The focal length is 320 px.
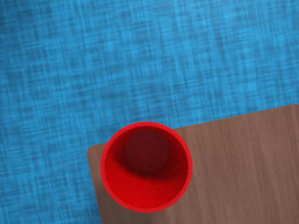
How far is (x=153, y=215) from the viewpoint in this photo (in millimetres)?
311

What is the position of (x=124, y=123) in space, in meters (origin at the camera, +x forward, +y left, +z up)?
(0.307, 0.025, -0.011)

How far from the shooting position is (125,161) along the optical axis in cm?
29.4

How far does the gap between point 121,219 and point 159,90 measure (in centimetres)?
13.2

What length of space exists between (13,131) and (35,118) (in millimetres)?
24

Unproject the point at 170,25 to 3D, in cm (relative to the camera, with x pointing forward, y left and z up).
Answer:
(30.3, -2.0, 8.3)

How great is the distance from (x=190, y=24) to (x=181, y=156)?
0.13 meters

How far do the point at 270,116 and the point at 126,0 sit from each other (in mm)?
179

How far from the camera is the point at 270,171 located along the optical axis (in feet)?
1.01

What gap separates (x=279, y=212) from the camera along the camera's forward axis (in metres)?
0.31

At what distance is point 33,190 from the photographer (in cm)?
31.1

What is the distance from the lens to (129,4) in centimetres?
30.2

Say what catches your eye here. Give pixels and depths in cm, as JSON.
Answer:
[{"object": "cup", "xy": [146, 166], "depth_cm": 30.5}]

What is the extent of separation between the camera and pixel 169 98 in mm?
306

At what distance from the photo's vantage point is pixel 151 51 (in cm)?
30.4
